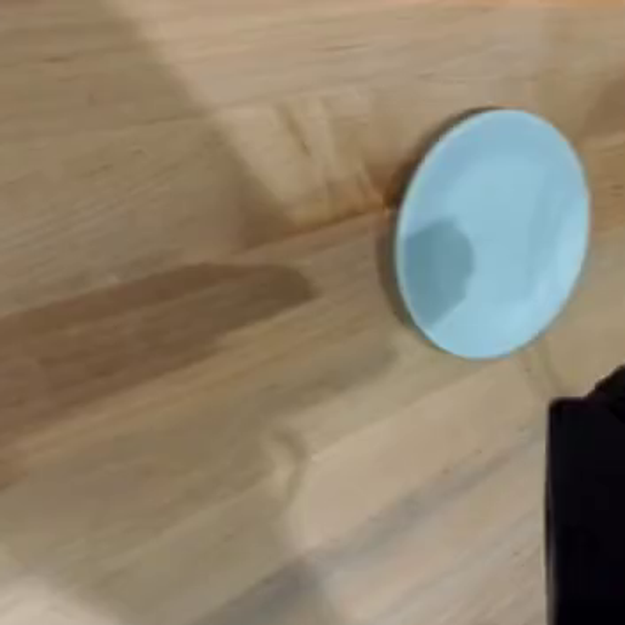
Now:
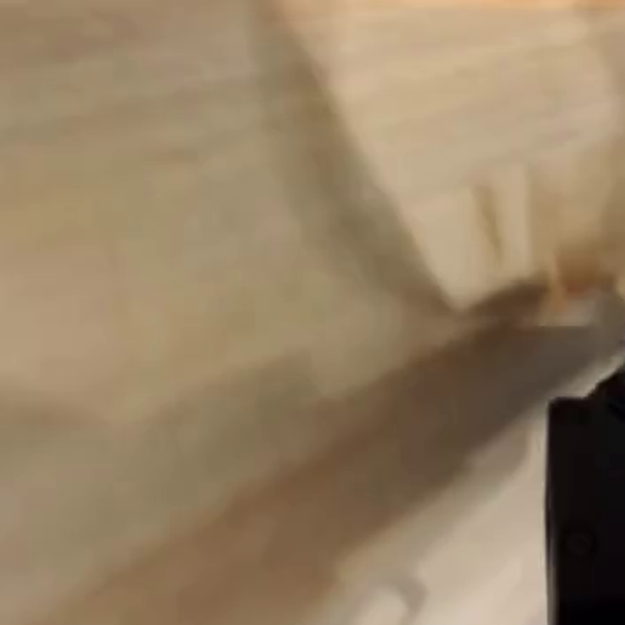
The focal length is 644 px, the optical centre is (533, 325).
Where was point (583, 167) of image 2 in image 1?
[378, 106]
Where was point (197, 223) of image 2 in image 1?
[75, 103]
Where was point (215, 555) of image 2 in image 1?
[107, 322]
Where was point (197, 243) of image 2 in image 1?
[76, 114]
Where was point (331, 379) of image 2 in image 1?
[181, 220]
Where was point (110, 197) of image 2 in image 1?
[23, 81]
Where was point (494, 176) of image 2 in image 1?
[294, 102]
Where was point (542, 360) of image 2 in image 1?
[372, 250]
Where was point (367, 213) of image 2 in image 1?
[192, 113]
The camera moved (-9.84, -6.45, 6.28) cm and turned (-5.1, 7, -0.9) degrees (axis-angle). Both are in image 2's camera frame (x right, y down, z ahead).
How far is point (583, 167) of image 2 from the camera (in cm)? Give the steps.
Match in image 1: (378, 106)
Lens distortion: small
Without the rotation = (378, 106) rotated by (5.1, -7, 0.9) degrees = (289, 26)
Parallax in x = 289 - 583 = -294 px
Pixels from centre = 289 - 533 = -244 px
Depth = (focal length × move right - pixels from centre × move ahead) / parallax = (644 × (-9.84) - (-244) × 6.28) / (-294) = (-6336.96 - (-1532.32)) / (-294) = -4804.64 / (-294) = 16.3 cm
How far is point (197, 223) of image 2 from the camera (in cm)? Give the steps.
Match in image 1: (75, 103)
Lens distortion: small
Without the rotation = (75, 103) rotated by (5.1, -7, 0.9) degrees = (-73, 0)
Parallax in x = -73 - 197 = -270 px
Pixels from centre = -73 - 533 = -606 px
Depth = (focal length × move right - pixels from centre × move ahead) / parallax = (644 × (-9.84) - (-606) × 6.28) / (-270) = (-6336.96 - (-3805.68)) / (-270) = -2531.28 / (-270) = 9.4 cm
